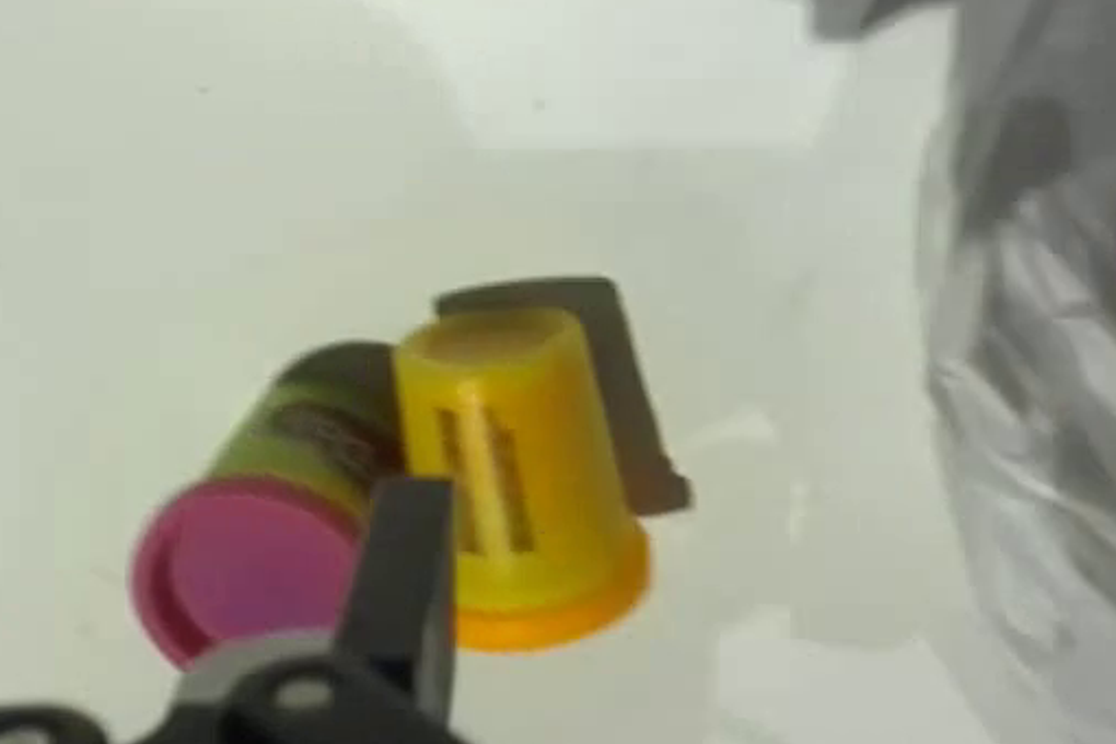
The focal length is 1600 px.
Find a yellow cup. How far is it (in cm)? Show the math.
Position in the image: (497, 386)
Endpoints: (475, 313), (566, 640)
Span in the image = √((566 − 475)² + (640 − 313)²) = 339 px
Actual span ≈ 6.6 cm
Depth = focal length × actual span ÷ span in the image = 1600 × 6.6 ÷ 339 = 31.2 cm
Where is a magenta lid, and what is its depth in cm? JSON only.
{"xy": [243, 561], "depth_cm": 30.6}
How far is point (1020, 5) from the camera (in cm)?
22.4
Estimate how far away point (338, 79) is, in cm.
31.4
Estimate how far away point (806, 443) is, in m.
0.343
